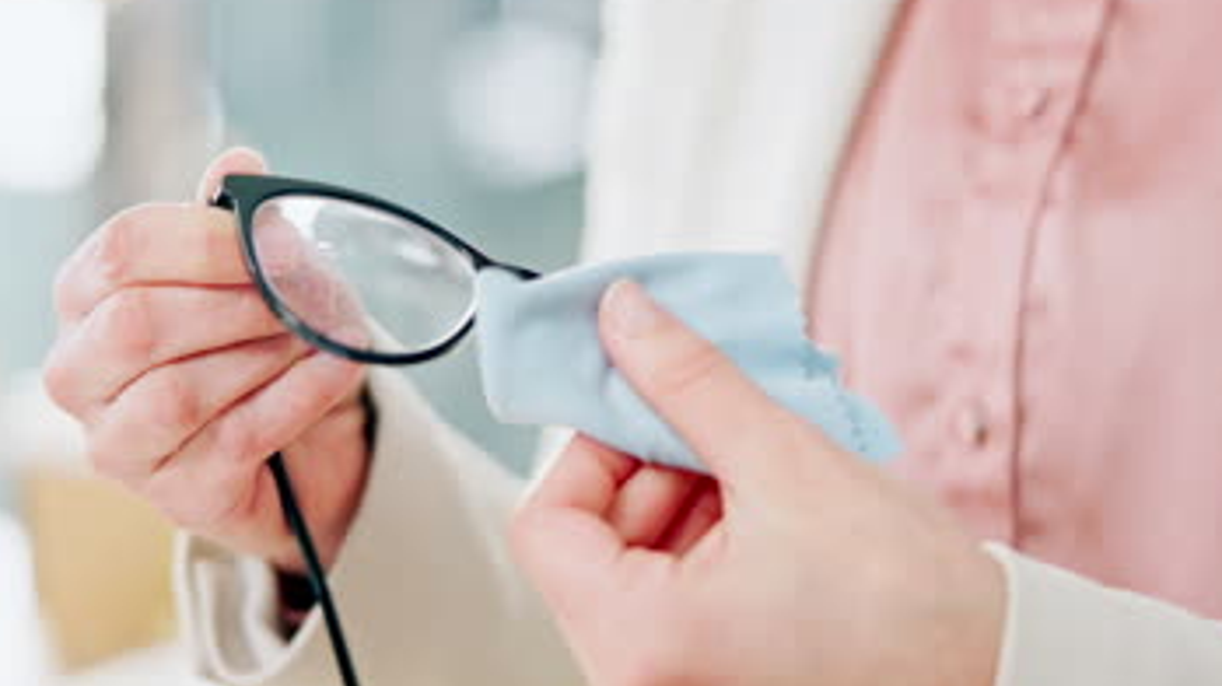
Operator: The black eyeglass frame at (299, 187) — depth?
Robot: 15.5 inches.
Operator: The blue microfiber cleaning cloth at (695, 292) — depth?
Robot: 15.4 inches.
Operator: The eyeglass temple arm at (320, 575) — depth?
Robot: 17.4 inches.
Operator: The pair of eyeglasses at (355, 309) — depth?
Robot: 15.9 inches.
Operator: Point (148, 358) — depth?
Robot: 15.7 inches.
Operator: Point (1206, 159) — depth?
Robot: 18.1 inches.
